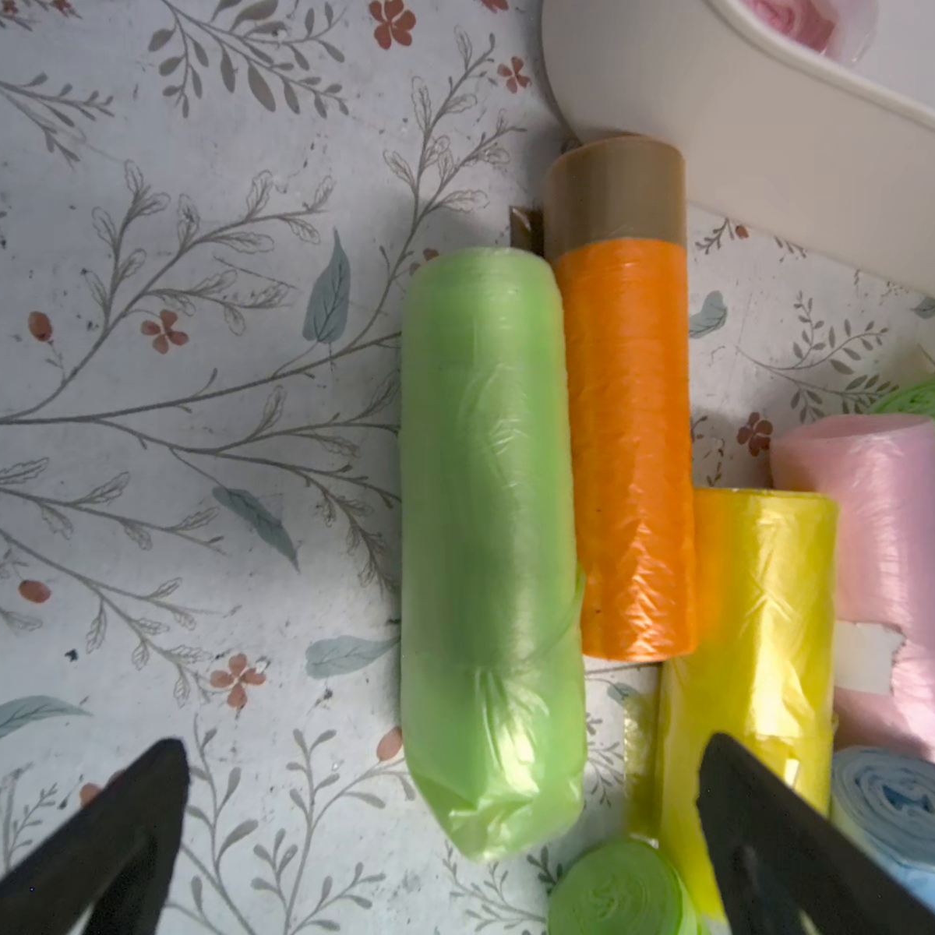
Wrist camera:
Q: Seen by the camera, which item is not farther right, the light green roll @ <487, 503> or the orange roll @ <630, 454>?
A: the light green roll
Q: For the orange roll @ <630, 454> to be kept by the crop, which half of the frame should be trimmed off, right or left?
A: left
